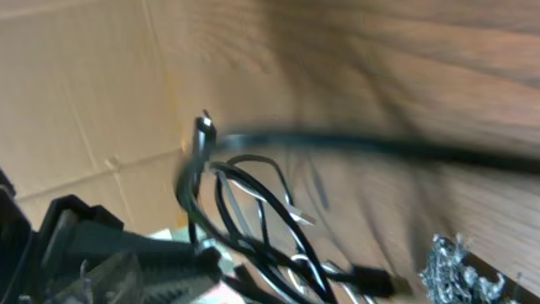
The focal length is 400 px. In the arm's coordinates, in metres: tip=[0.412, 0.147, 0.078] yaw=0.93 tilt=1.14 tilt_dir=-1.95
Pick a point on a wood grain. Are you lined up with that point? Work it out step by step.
Wood grain: at (468, 29)
Going straight down, the gripper lands at: (529, 174)
Offset right in the picture ≈ -0.037 m
Offset up in the picture ≈ 0.034 m
Picture right, in the arm's axes = (cos(yaw), sin(yaw)) = (cos(0.93), sin(0.93)) = (0.598, 0.802)
Picture up, in the arm's axes = (-sin(yaw), cos(yaw)) = (-0.802, 0.598)
Move = offset right · picture right + offset up · picture up = -0.037 · (0.598, 0.802) + 0.034 · (-0.802, 0.598) = (-0.049, -0.009) m
New position = tip + move = (0.412, 0.147) + (-0.049, -0.009) = (0.363, 0.138) m
Length of the move = √((-0.049)² + (-0.009)²) = 0.050 m
Lined up (within 0.02 m)? 0.050 ≥ 0.02, so no
